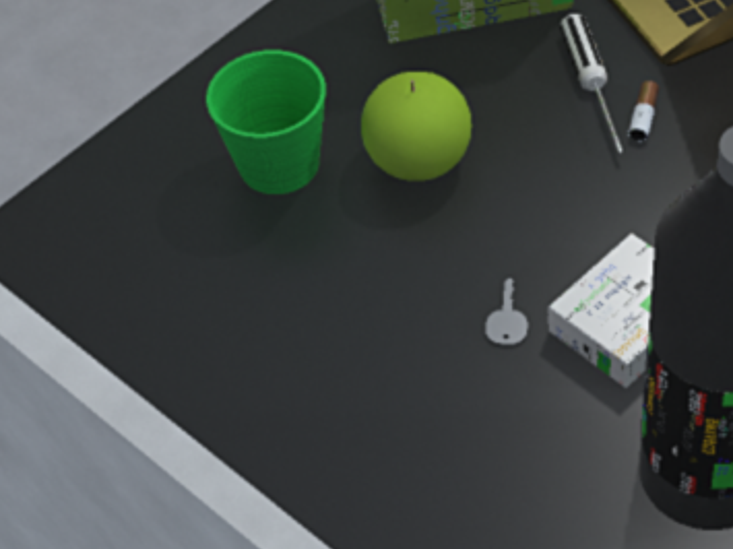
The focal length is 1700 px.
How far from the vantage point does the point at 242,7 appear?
2.703 metres

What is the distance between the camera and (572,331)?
1.130 metres

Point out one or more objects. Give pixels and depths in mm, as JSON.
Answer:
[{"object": "battery", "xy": [645, 110], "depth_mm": 1254}, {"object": "key", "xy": [506, 323], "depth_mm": 1161}, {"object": "box", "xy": [610, 312], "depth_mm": 1127}]

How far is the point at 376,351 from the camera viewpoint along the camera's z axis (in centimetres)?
116.0

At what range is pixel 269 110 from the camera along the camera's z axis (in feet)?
4.163

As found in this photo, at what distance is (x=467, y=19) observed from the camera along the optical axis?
1.334m

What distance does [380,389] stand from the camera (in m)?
1.141

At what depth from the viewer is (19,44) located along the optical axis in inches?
106.00
